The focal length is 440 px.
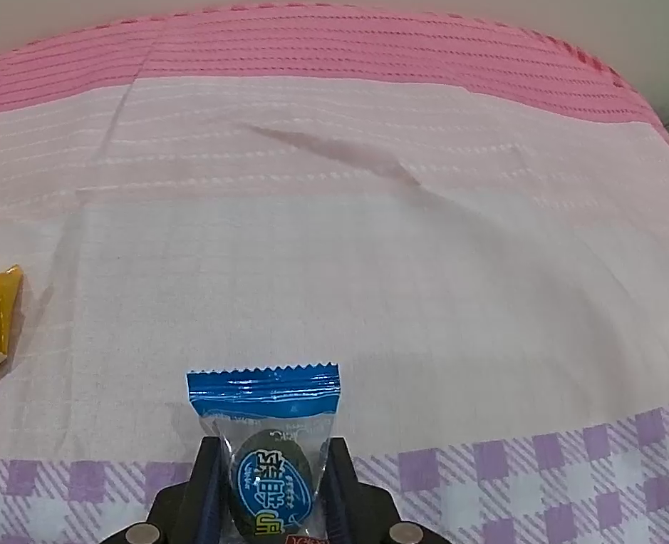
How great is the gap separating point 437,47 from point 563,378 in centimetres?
29.6

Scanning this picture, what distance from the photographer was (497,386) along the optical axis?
0.456 ft

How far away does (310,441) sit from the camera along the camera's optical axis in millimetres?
104

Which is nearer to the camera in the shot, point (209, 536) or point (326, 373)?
point (209, 536)

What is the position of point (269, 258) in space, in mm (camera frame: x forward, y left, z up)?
(169, 25, 5)

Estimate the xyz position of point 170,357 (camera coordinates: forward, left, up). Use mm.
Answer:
(137, 54, -28)

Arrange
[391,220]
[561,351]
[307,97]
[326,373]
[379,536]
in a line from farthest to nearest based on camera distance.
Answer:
[307,97]
[391,220]
[561,351]
[326,373]
[379,536]

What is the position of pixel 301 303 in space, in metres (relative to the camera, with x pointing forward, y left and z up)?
(0.157, 0.012, -0.011)

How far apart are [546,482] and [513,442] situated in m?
0.019

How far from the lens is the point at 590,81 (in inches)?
13.58

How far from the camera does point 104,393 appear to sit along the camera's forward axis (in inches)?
4.92

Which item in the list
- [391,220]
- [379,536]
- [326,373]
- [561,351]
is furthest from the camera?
[391,220]

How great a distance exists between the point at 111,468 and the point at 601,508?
0.166 meters

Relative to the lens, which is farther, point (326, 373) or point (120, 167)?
point (120, 167)

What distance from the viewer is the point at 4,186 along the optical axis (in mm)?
185

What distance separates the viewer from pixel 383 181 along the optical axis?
20.6 centimetres

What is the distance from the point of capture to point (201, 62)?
0.929 ft

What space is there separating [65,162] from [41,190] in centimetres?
2.5

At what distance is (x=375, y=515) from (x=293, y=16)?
39.4 centimetres

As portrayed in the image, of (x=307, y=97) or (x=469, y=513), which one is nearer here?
(x=469, y=513)

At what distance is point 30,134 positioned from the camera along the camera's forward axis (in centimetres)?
21.9

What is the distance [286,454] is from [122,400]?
0.205 ft

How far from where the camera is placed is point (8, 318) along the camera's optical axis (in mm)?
134
